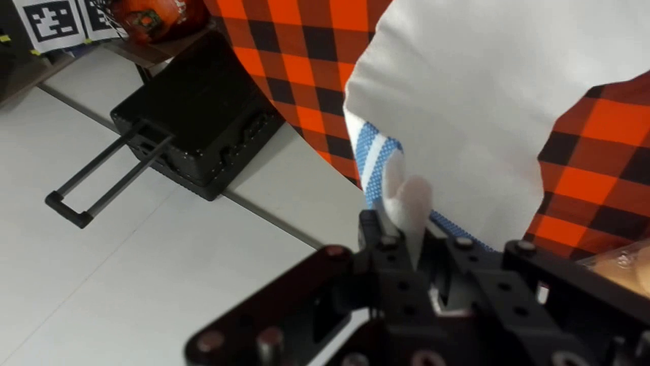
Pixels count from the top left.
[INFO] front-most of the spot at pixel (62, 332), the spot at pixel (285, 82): The spot at pixel (285, 82)
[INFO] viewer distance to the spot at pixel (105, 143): 1.54 metres
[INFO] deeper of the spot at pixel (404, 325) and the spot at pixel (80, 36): The spot at pixel (80, 36)
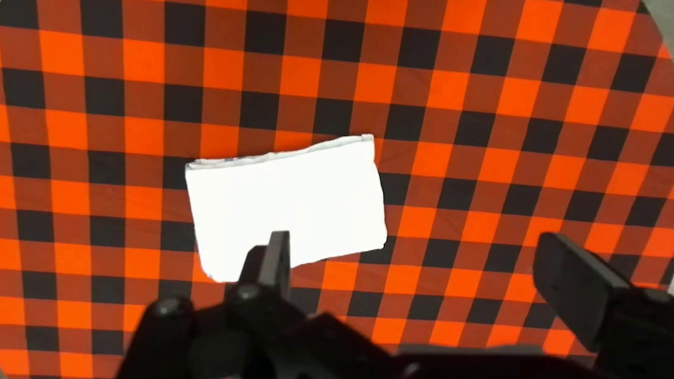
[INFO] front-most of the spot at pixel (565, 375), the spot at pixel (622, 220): The spot at pixel (565, 375)
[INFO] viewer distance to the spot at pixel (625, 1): 0.48 metres
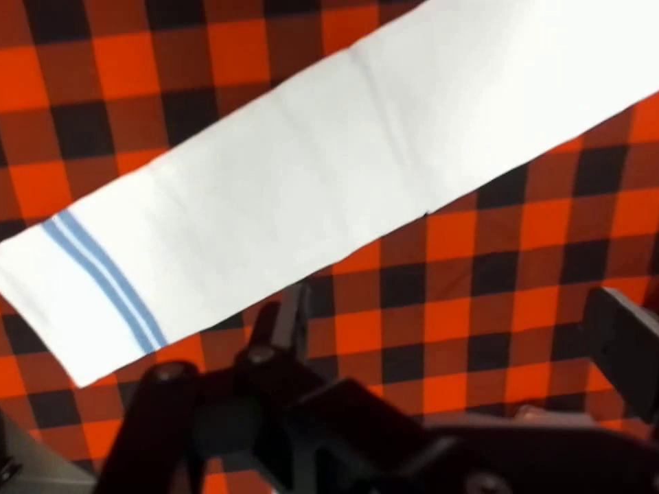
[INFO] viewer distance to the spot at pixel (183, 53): 0.37 metres
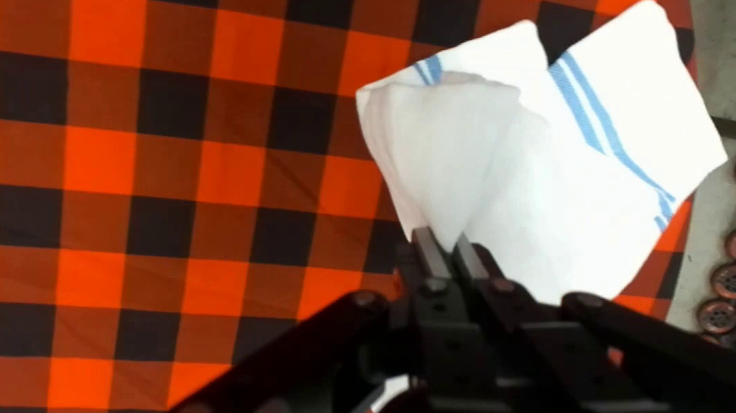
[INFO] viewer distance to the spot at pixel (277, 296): 0.36 metres
